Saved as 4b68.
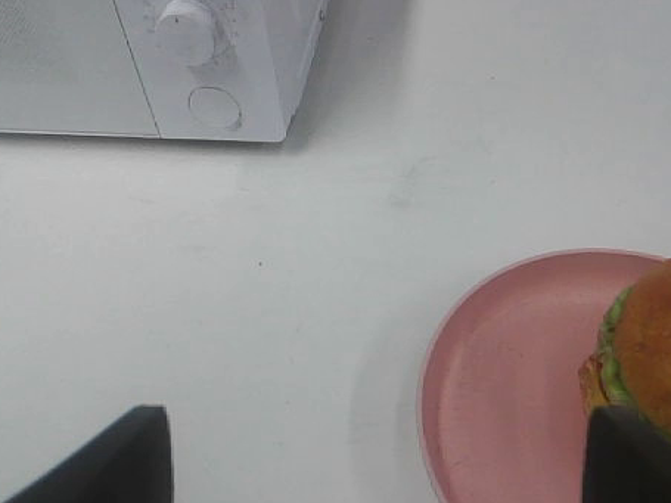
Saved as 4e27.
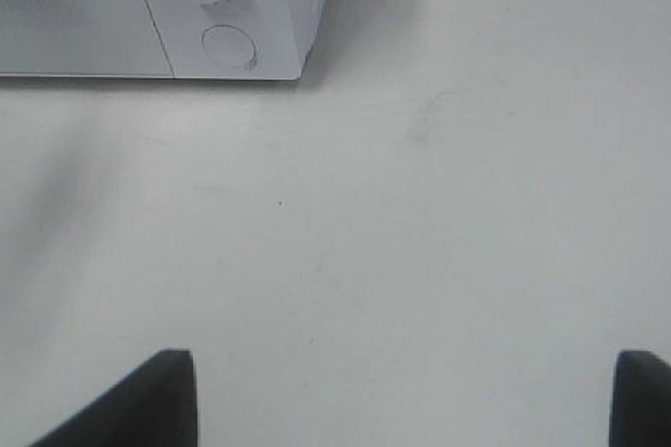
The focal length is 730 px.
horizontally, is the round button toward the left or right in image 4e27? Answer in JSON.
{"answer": "left"}

